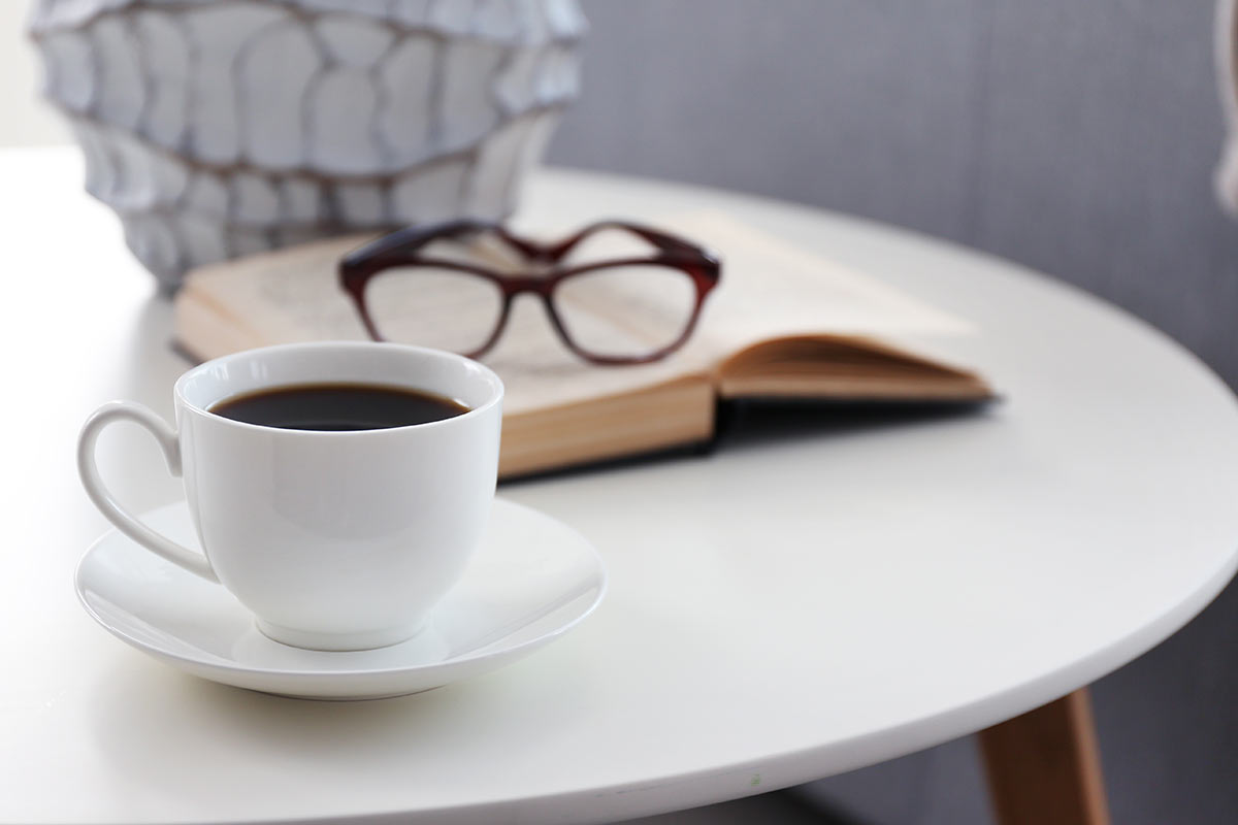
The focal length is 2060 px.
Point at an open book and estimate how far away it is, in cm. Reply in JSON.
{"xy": [626, 404], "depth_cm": 70.2}
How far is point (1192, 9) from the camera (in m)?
1.014
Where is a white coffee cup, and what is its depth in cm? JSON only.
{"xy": [323, 490], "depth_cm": 52.9}
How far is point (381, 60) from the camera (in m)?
0.809
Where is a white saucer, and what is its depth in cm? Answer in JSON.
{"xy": [451, 649], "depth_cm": 54.8}
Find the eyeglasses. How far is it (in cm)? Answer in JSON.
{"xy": [555, 274], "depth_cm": 73.5}
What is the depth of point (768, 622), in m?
0.594
